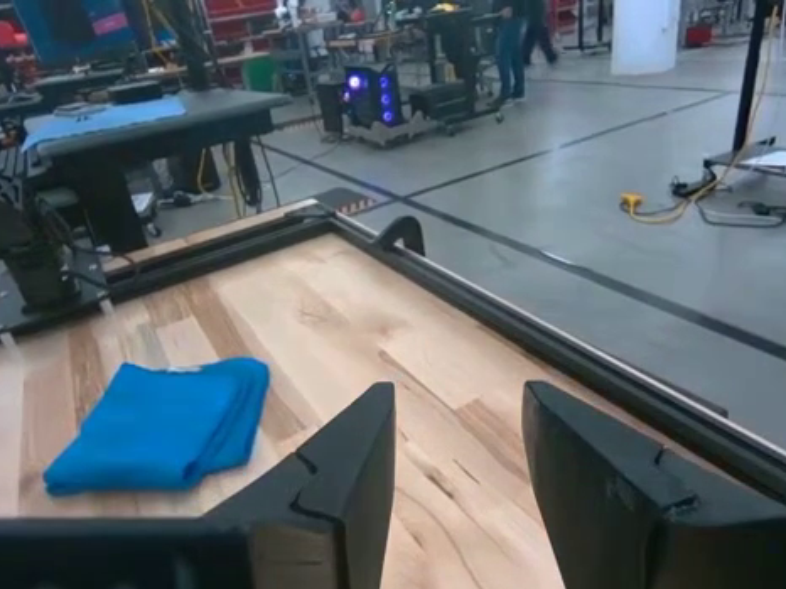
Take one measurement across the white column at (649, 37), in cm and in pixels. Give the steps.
Physical size ≈ 62.2 cm
Opposite edges: (613, 37), (677, 37)
Size in pixels = 677 - 613 = 64 px
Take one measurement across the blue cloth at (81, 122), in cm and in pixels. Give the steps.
Physical size ≈ 30.9 cm
Opposite edges: (27, 135), (179, 101)
Size in pixels = √((179 - 27)² + (135 - 101)²) = 156 px
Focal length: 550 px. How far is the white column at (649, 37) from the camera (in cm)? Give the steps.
Distance from the camera = focal length · physical size / size in pixels = 550 · 62.2 / 64 = 534.5 cm
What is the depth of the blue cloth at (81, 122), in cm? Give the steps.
Distance from the camera = focal length · physical size / size in pixels = 550 · 30.9 / 156 = 108.9 cm
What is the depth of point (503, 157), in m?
4.204
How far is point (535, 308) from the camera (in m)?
2.315
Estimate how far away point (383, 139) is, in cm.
485.4
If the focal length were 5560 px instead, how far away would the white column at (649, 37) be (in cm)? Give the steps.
Distance from the camera = focal length · physical size / size in pixels = 5560 · 62.2 / 64 = 5403.6 cm
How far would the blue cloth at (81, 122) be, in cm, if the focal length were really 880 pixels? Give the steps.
Distance from the camera = focal length · physical size / size in pixels = 880 · 30.9 / 156 = 174.3 cm
